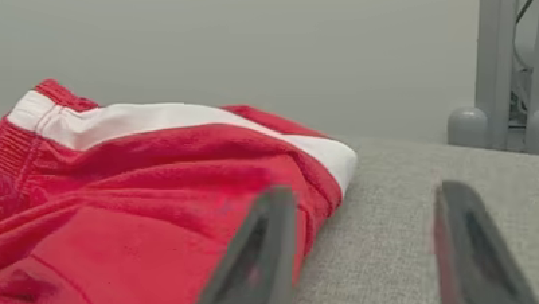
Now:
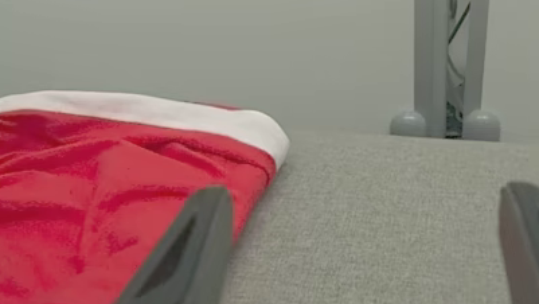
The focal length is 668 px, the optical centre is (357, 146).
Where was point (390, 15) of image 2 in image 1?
[451, 3]
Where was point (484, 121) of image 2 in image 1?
out of view
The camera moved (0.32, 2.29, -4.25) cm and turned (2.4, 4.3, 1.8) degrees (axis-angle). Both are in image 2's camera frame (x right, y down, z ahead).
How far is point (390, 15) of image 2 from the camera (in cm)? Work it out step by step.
In image 1: (451, 3)
Lens distortion: small
With the camera's turn undone = (451, 3) rotated by (-2.4, -4.3, -1.8) degrees = (396, 31)
Disparity in y = 31 - 15 = 16 px
Pixels from centre = 31 - 146 = -115 px
Depth = (focal length * move down - pixels from centre * move ahead) / disparity = (668 * 2.29 - (-115) * (-4.25)) / 16 = (1529.72 - 488.75) / 16 = 1040.97 / 16 = 65.1 cm
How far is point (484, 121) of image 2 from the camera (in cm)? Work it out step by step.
In image 1: out of view, so can't triangulate
Depth by eye: about 69.5 cm
